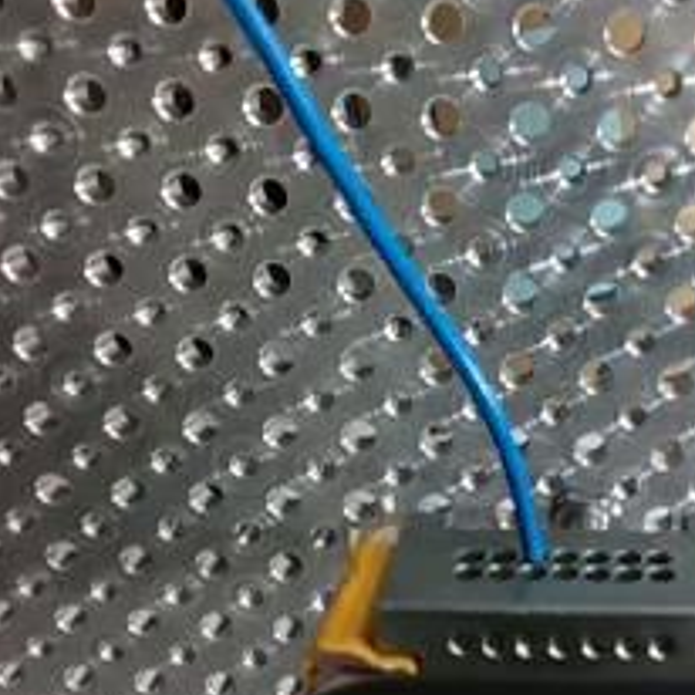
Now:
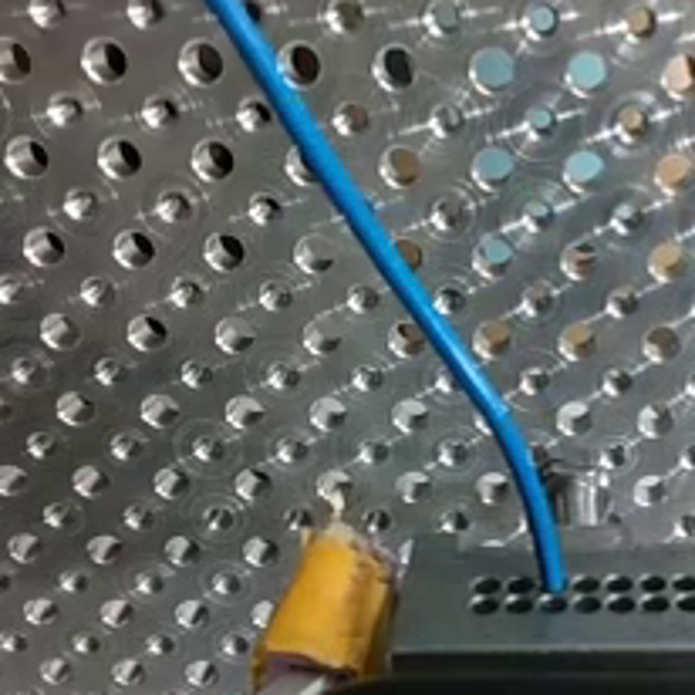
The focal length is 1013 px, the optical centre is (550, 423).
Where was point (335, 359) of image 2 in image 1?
[368, 384]
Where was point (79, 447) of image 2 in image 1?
[120, 459]
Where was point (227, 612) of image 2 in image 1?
[250, 625]
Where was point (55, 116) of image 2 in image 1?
[124, 149]
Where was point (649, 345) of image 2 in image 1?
[664, 383]
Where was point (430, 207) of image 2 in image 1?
[465, 244]
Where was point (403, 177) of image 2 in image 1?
[441, 216]
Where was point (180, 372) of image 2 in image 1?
[223, 392]
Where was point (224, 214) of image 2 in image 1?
[274, 245]
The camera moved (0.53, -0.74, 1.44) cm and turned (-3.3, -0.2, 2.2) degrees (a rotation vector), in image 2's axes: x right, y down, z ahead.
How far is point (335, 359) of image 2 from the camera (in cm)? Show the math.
Match in image 1: (368, 384)
Lens distortion: small
With the camera's turn undone = (368, 384) rotated by (3.3, 0.2, -2.2) degrees = (368, 332)
Parallax in x = 368 - 335 = 33 px
Pixels from centre = 368 - 550 = -182 px
Depth = (focal length * move right - pixels from centre * move ahead) / parallax = (1013 * 0.53 - (-182) * 1.44) / 33 = (536.89 - (-262.08)) / 33 = 798.97 / 33 = 24.2 cm
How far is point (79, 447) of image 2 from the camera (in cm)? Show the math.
Match in image 1: (120, 459)
Lens distortion: small
With the camera's turn undone = (120, 459) rotated by (3.3, 0.2, -2.2) degrees = (125, 417)
Parallax in x = 125 - 79 = 46 px
Pixels from centre = 125 - 550 = -425 px
Depth = (focal length * move right - pixels from centre * move ahead) / parallax = (1013 * 0.53 - (-425) * 1.44) / 46 = (536.89 - (-612)) / 46 = 1148.89 / 46 = 25.0 cm
